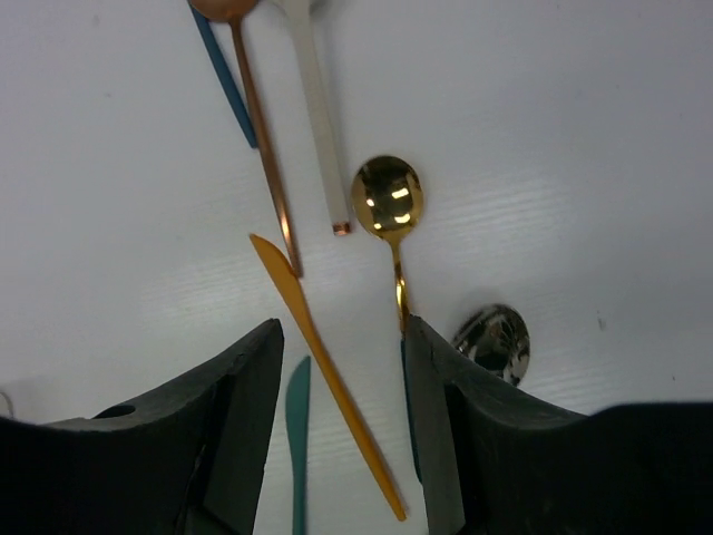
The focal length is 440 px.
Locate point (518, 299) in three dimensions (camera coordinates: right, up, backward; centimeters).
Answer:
(8.8, -1.6, -24.3)

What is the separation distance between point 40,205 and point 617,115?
1.184ft

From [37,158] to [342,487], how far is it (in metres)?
0.293

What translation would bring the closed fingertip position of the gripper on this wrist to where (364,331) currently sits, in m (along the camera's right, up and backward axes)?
(0.009, -0.016, -0.108)

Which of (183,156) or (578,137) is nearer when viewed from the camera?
(578,137)

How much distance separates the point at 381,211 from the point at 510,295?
8.5 cm

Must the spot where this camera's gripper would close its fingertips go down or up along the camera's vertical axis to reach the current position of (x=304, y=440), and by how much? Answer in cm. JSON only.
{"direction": "down", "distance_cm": 8.3}

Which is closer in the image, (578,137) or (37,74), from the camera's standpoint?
(578,137)

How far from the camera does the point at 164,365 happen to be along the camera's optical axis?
0.915 ft

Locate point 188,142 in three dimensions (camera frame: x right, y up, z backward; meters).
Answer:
(-0.107, 0.081, -0.275)

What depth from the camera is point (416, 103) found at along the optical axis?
9.89 inches

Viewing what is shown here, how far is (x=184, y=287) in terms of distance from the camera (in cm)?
27.6

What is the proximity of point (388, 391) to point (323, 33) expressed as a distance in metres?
0.214

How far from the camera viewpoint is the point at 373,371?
25.6 centimetres

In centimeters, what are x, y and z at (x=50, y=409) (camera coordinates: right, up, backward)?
(-20.7, -9.4, -29.3)

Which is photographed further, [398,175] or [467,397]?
[398,175]

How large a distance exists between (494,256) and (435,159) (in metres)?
0.064

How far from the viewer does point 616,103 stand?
23.3 centimetres

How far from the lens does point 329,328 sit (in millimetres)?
261

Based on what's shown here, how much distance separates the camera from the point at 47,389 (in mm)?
294

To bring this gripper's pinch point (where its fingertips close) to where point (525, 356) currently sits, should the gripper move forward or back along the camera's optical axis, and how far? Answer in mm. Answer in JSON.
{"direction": "forward", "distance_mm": 70}

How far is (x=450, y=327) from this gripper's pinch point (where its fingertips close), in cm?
11.6

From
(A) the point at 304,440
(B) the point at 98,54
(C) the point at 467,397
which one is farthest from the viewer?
(B) the point at 98,54

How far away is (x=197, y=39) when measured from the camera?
27.4cm

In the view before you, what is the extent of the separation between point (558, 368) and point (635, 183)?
0.351 ft

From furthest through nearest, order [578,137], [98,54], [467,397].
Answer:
[98,54], [578,137], [467,397]

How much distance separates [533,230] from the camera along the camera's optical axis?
0.241 metres
